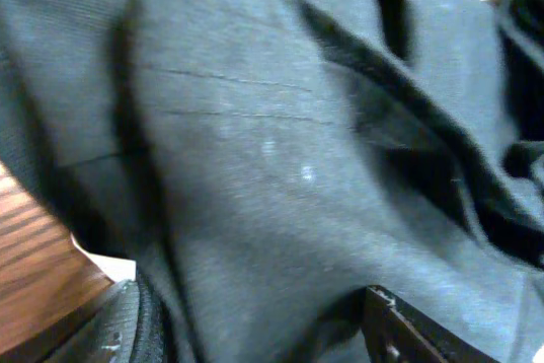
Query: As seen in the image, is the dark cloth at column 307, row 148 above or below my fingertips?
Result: above
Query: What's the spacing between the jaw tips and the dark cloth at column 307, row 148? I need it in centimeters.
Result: 4.9cm
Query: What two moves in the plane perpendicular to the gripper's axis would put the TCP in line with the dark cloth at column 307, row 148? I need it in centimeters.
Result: 1.8cm to the right; 3.5cm up
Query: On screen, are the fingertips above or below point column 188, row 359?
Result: above
